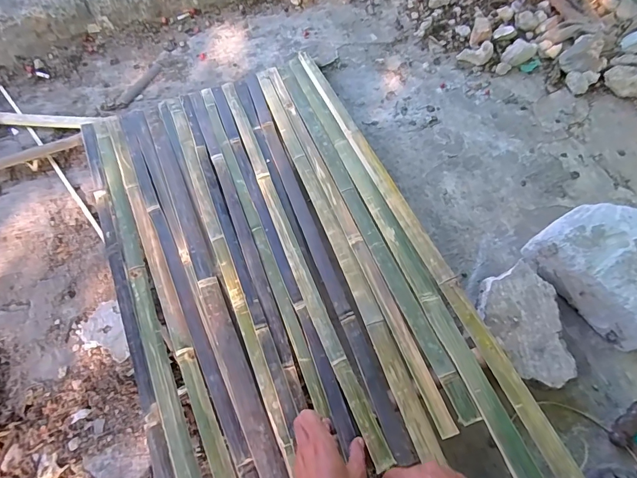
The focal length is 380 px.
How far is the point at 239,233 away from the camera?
0.734 metres

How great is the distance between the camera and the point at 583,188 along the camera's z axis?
836mm

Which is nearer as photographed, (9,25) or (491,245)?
(491,245)

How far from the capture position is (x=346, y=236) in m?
0.714

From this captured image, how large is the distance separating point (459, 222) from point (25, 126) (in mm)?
1072

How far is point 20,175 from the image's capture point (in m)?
0.901

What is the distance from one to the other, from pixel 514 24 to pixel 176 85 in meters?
0.935

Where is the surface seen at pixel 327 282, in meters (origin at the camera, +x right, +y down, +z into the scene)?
(0.015, 0.077, 0.676)

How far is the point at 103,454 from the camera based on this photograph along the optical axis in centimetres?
61.6

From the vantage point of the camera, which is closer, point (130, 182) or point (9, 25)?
point (130, 182)

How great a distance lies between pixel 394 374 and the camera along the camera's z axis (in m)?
0.586

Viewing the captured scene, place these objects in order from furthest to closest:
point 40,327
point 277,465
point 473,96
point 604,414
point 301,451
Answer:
1. point 473,96
2. point 40,327
3. point 604,414
4. point 277,465
5. point 301,451

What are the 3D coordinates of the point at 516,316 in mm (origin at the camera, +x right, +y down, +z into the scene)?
(327, 128, 638)

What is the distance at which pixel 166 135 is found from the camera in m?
0.885

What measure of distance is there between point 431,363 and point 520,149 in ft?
1.906

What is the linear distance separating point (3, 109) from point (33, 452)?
860 millimetres

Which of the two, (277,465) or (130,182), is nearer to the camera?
(277,465)

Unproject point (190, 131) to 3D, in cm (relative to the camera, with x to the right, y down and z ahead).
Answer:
(-29.4, -24.7, 88.5)

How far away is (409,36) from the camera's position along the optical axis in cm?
109.3

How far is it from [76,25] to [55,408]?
102.3 cm

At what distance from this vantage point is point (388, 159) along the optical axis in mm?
879

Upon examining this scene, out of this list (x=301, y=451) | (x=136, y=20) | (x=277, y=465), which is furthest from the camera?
(x=136, y=20)

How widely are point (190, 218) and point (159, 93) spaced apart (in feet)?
1.502
